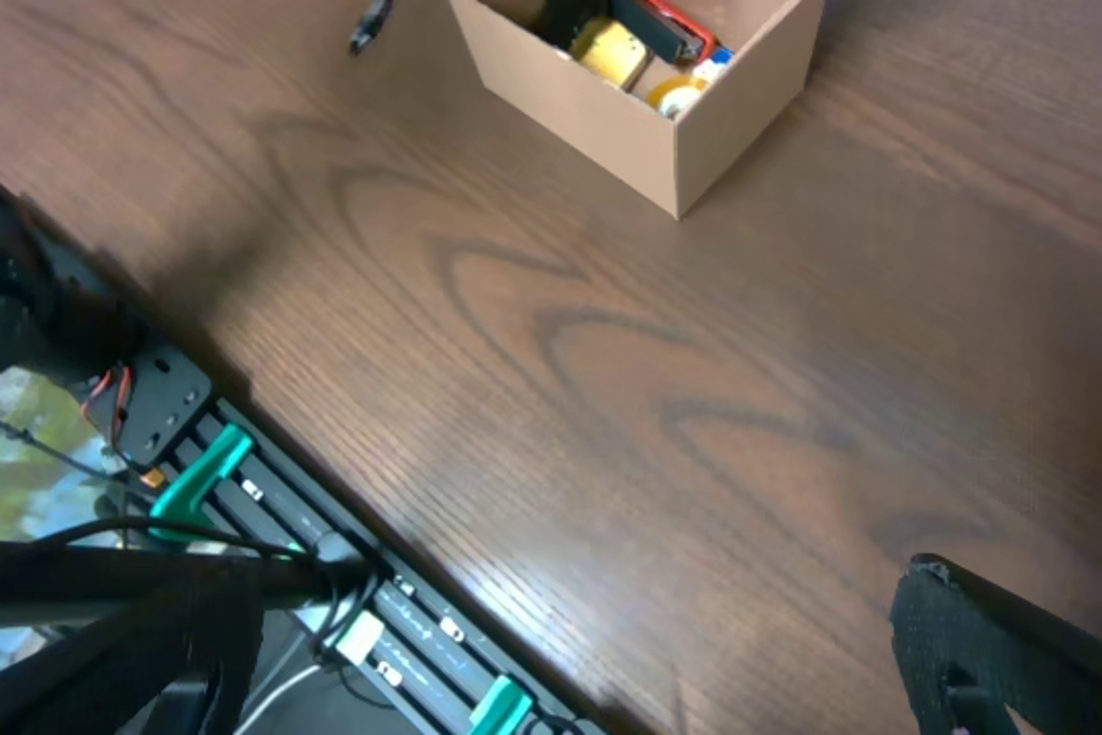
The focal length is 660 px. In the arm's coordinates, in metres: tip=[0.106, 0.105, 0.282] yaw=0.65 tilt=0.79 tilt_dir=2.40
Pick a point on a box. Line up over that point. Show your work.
Box: pixel (666, 154)
Where the gripper would land: (659, 606)
Error right in the picture ≈ 0.015 m
Error up in the picture ≈ 0.248 m
Picture right, in the arm's axes = (cos(yaw), sin(yaw)) = (cos(0.65), sin(0.65)) = (0.796, 0.605)
Picture up, in the arm's axes = (-sin(yaw), cos(yaw)) = (-0.605, 0.796)
Move = error right · picture right + error up · picture up = 0.015 · (0.796, 0.605) + 0.248 · (-0.605, 0.796) = (-0.138, 0.206) m
Target = tip + move = (0.106, 0.105) + (-0.138, 0.206) = (-0.032, 0.311) m
Length of the move = √((-0.138)² + 0.206²) = 0.248 m
Lined up already (within 0.02 m)? 0.248 ≥ 0.02, so no
